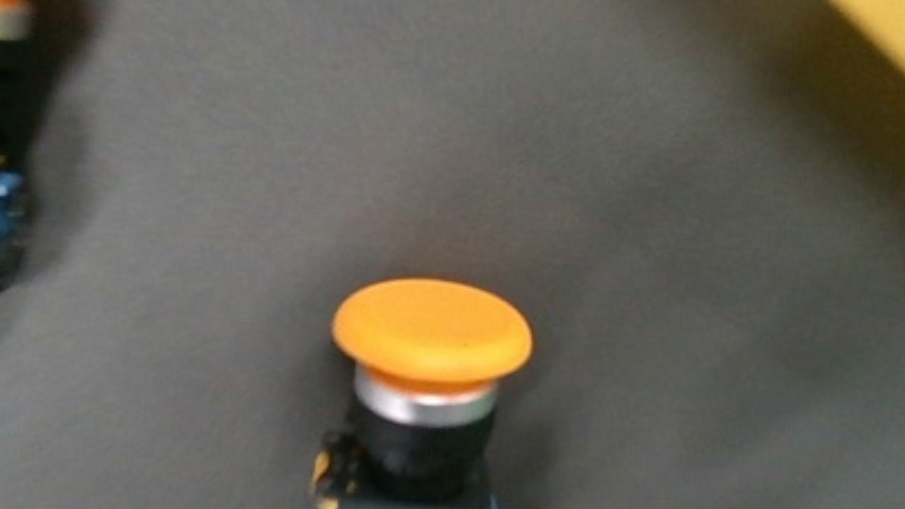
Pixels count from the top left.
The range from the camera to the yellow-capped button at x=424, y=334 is 16 cm.
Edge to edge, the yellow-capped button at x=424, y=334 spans 4 cm.
